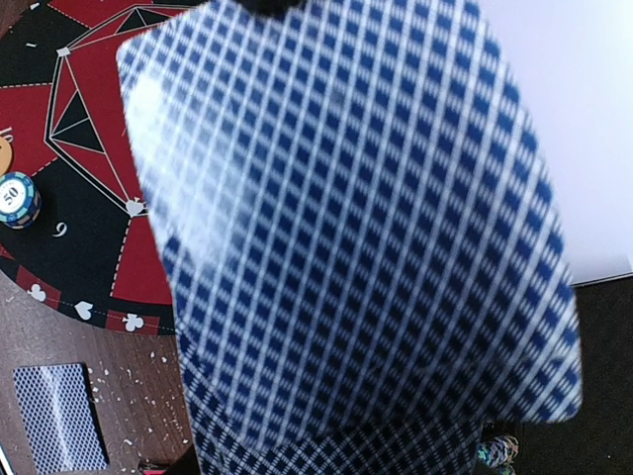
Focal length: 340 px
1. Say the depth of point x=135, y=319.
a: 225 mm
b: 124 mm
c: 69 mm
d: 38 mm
a
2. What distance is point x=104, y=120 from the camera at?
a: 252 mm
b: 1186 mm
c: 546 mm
a
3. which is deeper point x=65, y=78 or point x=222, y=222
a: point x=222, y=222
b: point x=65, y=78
b
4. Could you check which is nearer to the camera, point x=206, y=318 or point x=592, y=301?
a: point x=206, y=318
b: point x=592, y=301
a
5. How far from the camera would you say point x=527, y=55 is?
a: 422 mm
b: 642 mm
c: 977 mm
a
